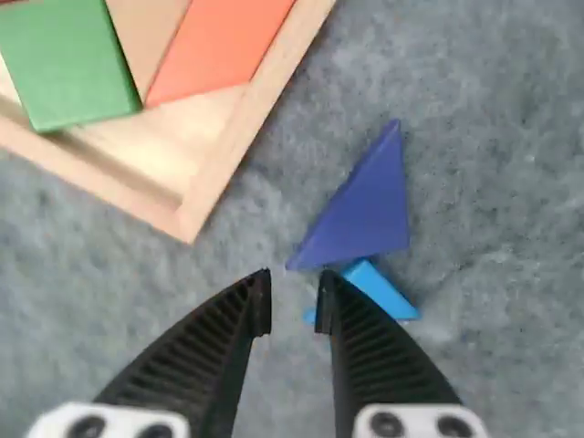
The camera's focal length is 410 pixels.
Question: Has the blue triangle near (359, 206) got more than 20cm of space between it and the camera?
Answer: No.

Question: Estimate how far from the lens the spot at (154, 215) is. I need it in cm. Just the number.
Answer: 14

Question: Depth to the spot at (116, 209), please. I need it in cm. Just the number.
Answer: 15

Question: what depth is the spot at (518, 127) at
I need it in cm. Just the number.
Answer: 14

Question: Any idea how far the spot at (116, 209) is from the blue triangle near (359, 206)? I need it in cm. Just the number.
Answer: 9

